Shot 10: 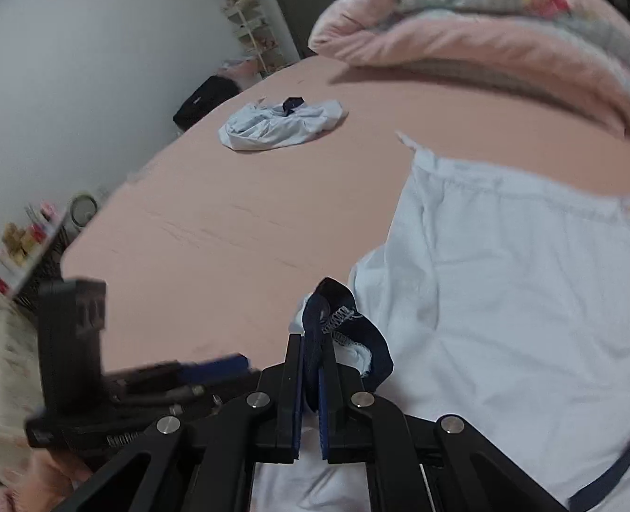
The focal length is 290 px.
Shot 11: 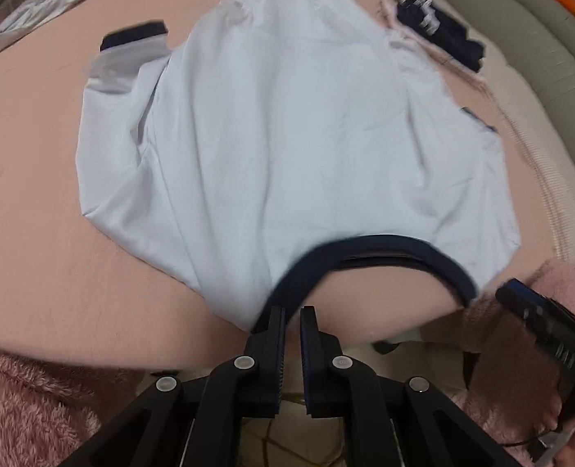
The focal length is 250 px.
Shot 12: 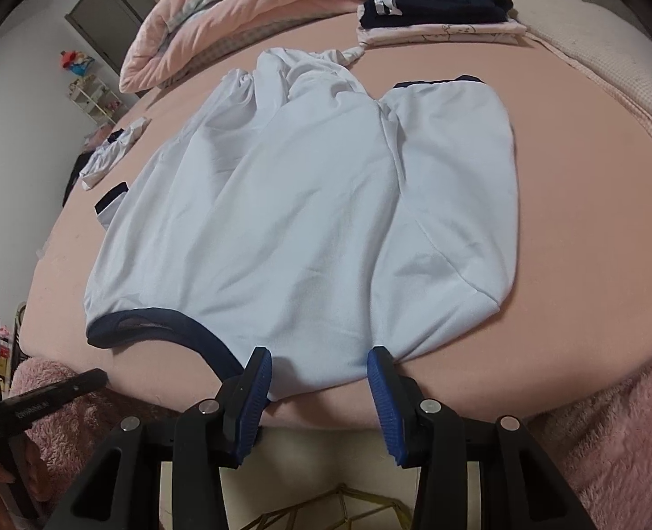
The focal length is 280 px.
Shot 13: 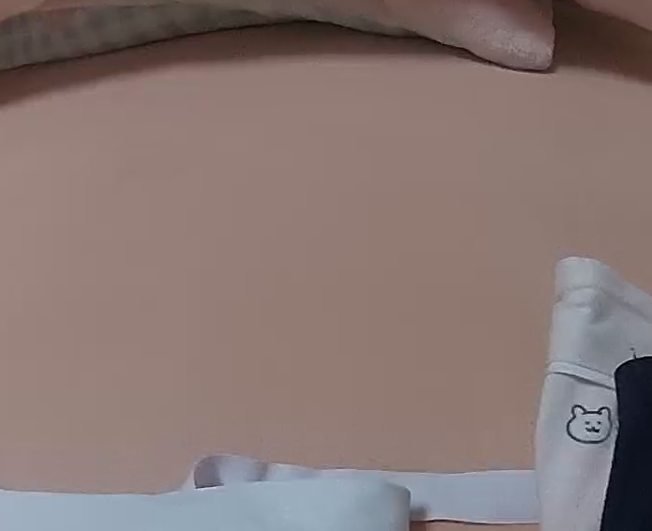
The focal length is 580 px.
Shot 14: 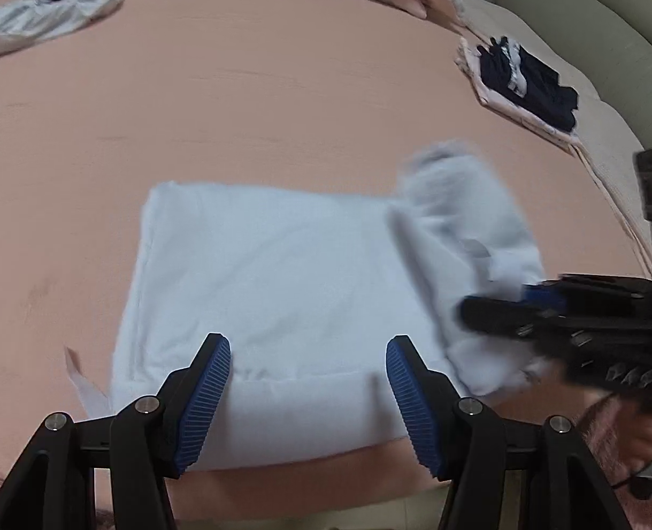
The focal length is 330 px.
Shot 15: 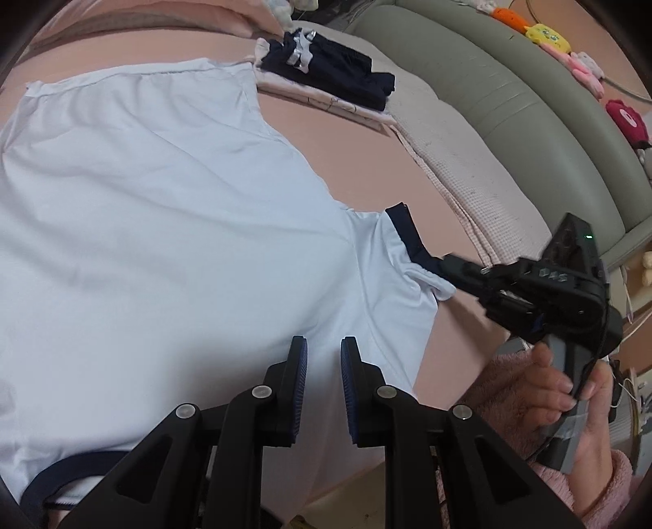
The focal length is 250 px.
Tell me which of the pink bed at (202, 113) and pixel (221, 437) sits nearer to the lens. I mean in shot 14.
pixel (221, 437)

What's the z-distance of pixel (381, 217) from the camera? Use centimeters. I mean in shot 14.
20.5 cm

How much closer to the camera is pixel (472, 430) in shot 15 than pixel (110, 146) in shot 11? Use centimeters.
6.0 cm

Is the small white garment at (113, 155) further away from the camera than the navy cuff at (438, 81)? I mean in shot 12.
yep

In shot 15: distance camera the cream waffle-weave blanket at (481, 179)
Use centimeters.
37.3 cm

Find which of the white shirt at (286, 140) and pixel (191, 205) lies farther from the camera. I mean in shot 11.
the white shirt at (286, 140)

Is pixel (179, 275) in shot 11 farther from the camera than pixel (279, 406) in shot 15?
yep

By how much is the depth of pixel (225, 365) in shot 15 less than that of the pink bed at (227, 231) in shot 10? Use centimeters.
30.3 cm

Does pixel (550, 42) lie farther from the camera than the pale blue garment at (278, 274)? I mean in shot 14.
yep

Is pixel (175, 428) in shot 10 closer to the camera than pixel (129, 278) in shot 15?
yep

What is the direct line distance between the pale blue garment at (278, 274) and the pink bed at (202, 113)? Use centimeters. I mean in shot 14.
17.1 cm

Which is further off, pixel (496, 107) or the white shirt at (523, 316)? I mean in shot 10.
pixel (496, 107)

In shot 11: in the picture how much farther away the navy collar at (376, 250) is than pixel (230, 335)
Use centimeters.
2.1 cm

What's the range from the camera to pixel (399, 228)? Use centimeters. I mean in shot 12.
12.9 cm

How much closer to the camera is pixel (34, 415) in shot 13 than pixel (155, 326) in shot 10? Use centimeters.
13.1 cm

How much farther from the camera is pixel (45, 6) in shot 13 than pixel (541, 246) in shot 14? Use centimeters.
8.2 cm

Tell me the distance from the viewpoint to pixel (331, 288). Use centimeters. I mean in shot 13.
21.2 cm

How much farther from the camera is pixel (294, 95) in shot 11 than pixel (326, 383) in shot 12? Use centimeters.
2.8 cm

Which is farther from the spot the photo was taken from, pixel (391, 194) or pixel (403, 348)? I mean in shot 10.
pixel (391, 194)

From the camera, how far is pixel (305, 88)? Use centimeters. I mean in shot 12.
21.1 cm

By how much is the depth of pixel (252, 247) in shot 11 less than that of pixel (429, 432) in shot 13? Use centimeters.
4.8 cm

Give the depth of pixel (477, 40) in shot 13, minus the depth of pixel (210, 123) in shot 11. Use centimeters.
19.6 cm

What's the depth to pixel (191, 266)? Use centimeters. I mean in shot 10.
38.6 cm

